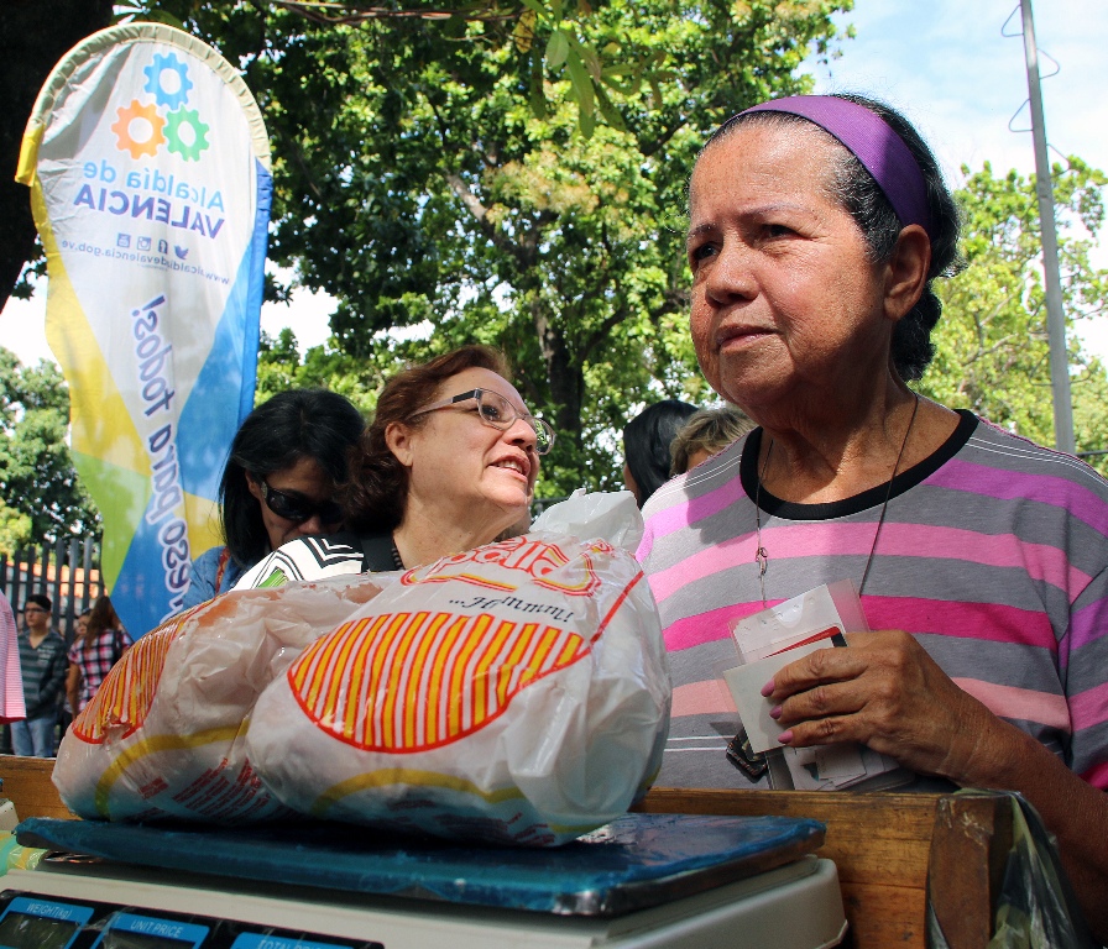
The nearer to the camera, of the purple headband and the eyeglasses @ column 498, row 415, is the purple headband.
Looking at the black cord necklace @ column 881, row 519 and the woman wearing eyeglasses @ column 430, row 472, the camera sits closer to the black cord necklace.
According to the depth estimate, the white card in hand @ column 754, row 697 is 102.7 cm from the camera.
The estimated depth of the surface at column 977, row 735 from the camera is 98.8 cm.
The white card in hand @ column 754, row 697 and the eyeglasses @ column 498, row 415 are 76.8 cm apart.
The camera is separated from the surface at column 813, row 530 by 115.0 cm.
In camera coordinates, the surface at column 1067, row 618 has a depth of 105.0 cm.
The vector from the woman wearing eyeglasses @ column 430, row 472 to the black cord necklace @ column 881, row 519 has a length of 70.8 cm.
